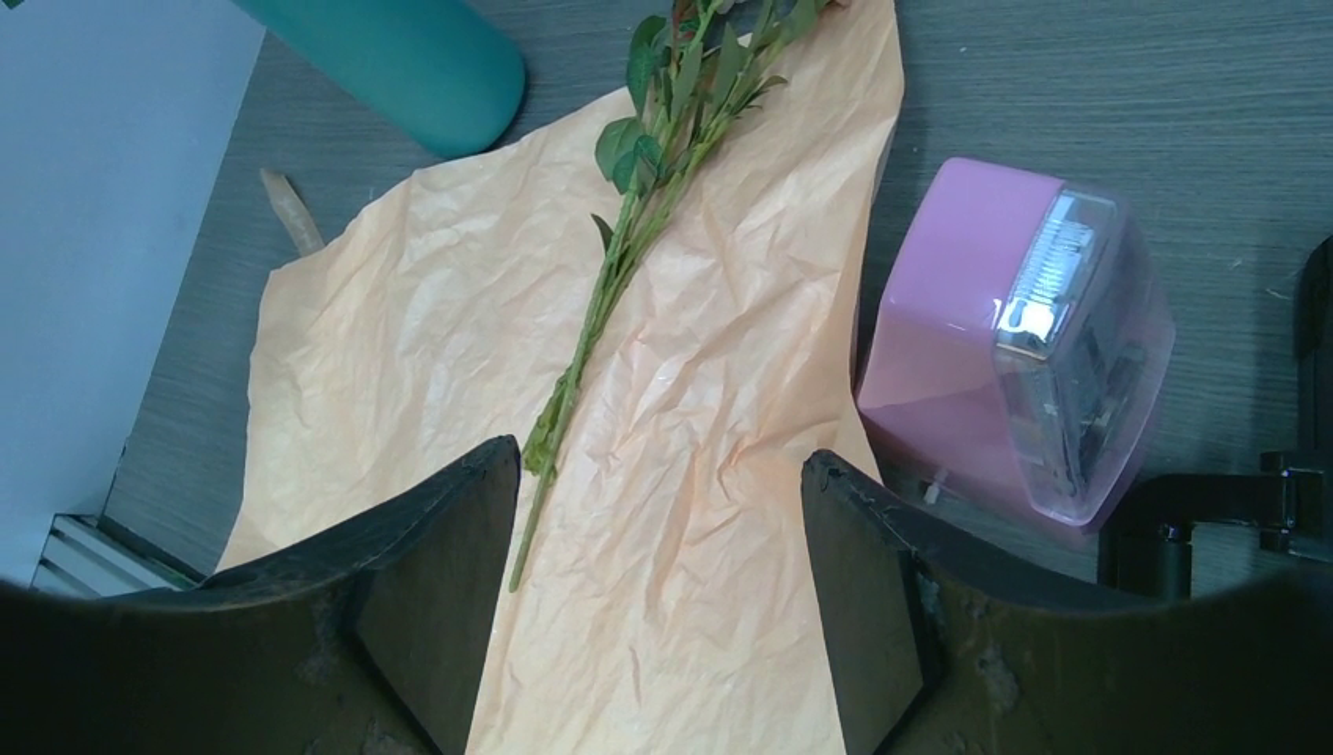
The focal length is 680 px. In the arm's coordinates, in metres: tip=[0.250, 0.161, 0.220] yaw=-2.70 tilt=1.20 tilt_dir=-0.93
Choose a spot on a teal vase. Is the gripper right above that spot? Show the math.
Teal vase: pixel (418, 58)
Spot straight below the gripper: (863, 518)
Gap right in the image ≈ -0.231 m
Gap up in the image ≈ 0.281 m
Image right, in the arm's axes = (cos(yaw), sin(yaw)) = (cos(-2.70), sin(-2.70)) = (-0.904, -0.427)
Image up, in the arm's axes = (-sin(yaw), cos(yaw)) = (0.427, -0.904)
Move = gap right · image right + gap up · image up = -0.231 · (-0.904, -0.427) + 0.281 · (0.427, -0.904) = (0.329, -0.155) m
Target = tip + move = (0.250, 0.161) + (0.329, -0.155) = (0.579, 0.006) m
Distance to move = √(0.329² + (-0.155)²) = 0.364 m
Lined up (within 0.02 m)? 0.364 ≥ 0.02, so no
